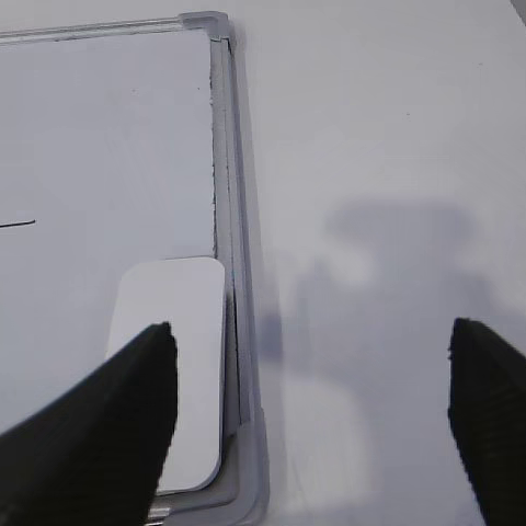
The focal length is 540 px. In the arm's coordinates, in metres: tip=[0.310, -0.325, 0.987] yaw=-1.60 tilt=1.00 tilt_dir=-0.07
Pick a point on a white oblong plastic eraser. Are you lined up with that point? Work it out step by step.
White oblong plastic eraser: at (197, 381)
Spot straight below the gripper: (282, 492)
Error right in the image: about -0.044 m
Error up in the image: about 0.045 m
Image right, in the arm's axes = (cos(yaw), sin(yaw)) = (cos(-1.60), sin(-1.60)) = (-0.029, -1.000)
Image up, in the arm's axes = (-sin(yaw), cos(yaw)) = (1.000, -0.029)
Move = error right * image right + error up * image up = -0.044 * (-0.029, -1.000) + 0.045 * (1.000, -0.029) = (0.046, 0.043) m
Target = tip + move = (0.310, -0.325) + (0.046, 0.043) = (0.356, -0.282) m
Length of the move = sqrt(0.046^2 + 0.043^2) = 0.063 m
Lined up (within 0.02 m)? 0.063 >= 0.02, so no
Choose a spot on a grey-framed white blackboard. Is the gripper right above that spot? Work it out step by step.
Grey-framed white blackboard: at (229, 176)
Spot straight below the gripper: (282, 492)
Error right in the image: about -0.042 m
Error up in the image: about 0.216 m
Image right, in the arm's axes = (cos(yaw), sin(yaw)) = (cos(-1.60), sin(-1.60)) = (-0.029, -1.000)
Image up, in the arm's axes = (-sin(yaw), cos(yaw)) = (1.000, -0.029)
Move = error right * image right + error up * image up = -0.042 * (-0.029, -1.000) + 0.216 * (1.000, -0.029) = (0.217, 0.036) m
Target = tip + move = (0.310, -0.325) + (0.217, 0.036) = (0.527, -0.289) m
Length of the move = sqrt(0.217^2 + 0.036^2) = 0.220 m
Lined up (within 0.02 m)? 0.220 >= 0.02, so no
